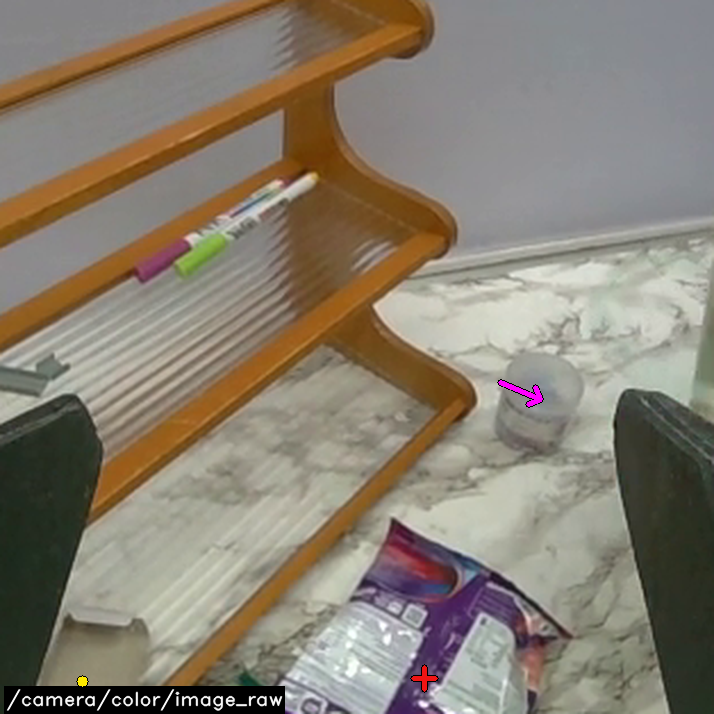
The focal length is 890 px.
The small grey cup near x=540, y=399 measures 56 mm across.
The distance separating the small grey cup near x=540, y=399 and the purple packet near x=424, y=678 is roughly 229 mm.
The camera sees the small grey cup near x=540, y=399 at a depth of 654 mm.
